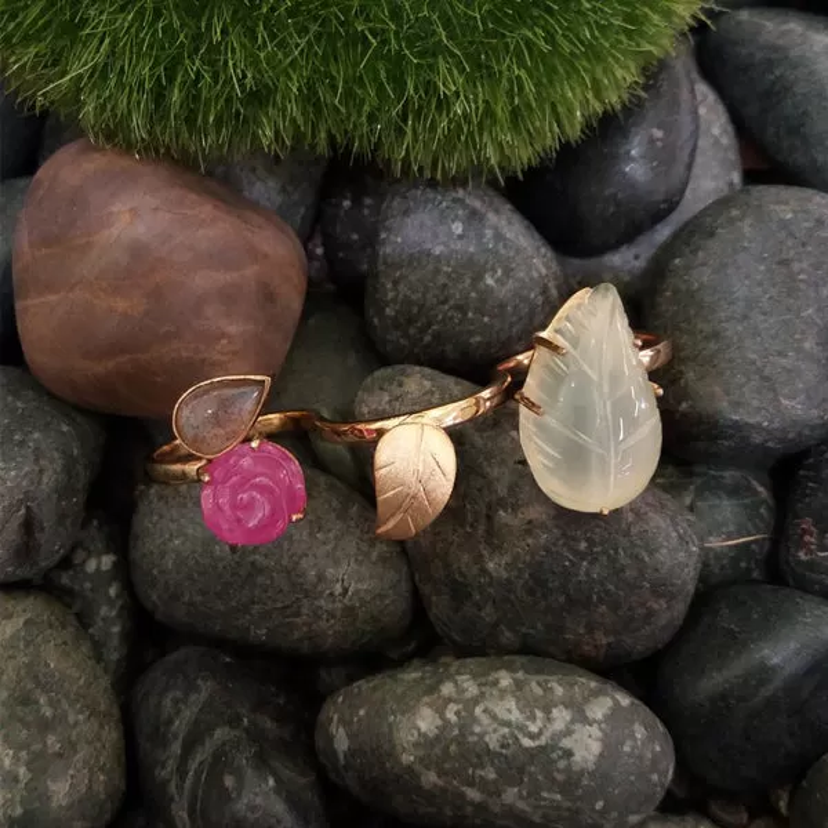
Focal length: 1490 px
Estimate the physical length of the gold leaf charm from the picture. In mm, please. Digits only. 13
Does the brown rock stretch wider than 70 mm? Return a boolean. false
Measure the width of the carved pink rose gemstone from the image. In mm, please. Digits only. 12
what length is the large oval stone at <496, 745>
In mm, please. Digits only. 39
